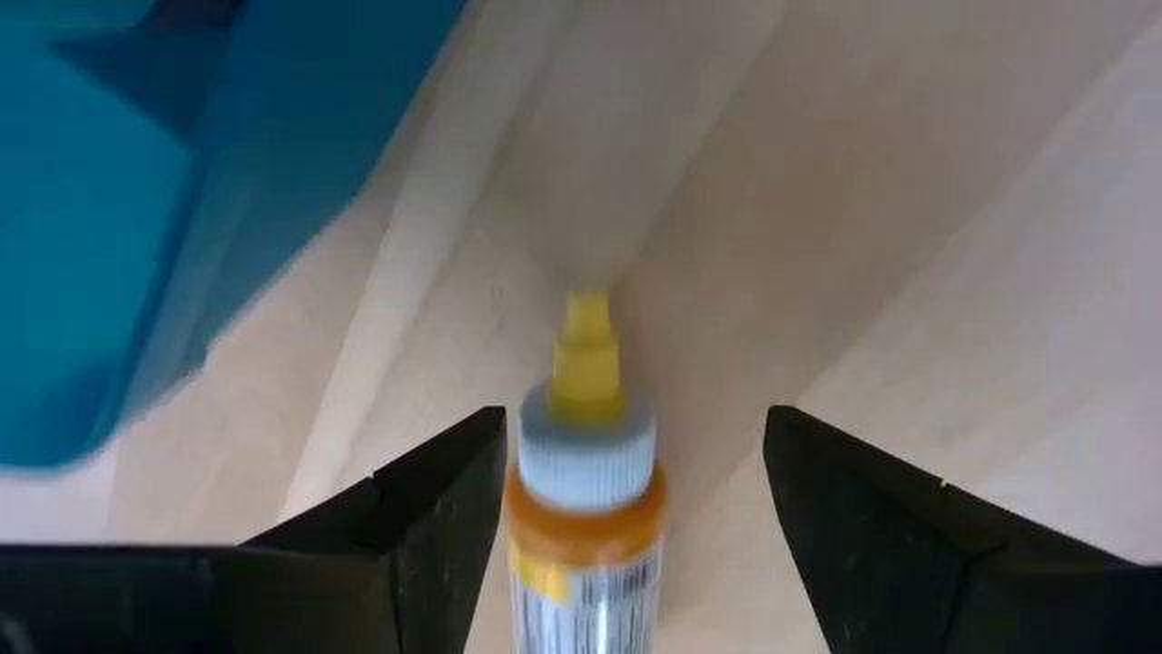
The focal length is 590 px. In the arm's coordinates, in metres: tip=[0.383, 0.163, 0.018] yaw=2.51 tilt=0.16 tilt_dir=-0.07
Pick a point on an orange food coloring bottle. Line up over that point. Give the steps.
Orange food coloring bottle: at (581, 529)
Spot straight below the gripper: (640, 435)
Gap right in the image ≈ -0.010 m
Gap up in the image ≈ -0.016 m
Image right, in the arm's axes = (cos(yaw), sin(yaw)) = (cos(2.51), sin(2.51)) = (-0.807, 0.590)
Image up, in the arm's axes = (-sin(yaw), cos(yaw)) = (-0.590, -0.807)
Move = gap right × image right + gap up × image up = -0.010 × (-0.807, 0.590) + (-0.016) × (-0.590, -0.807) = (0.018, 0.007) m
Target = tip + move = (0.383, 0.163) + (0.018, 0.007) = (0.401, 0.170) m
Length of the move = √(0.018² + 0.007²) = 0.019 m
Lined up before the move (within 0.02 m)? 0.019 < 0.02, so yes
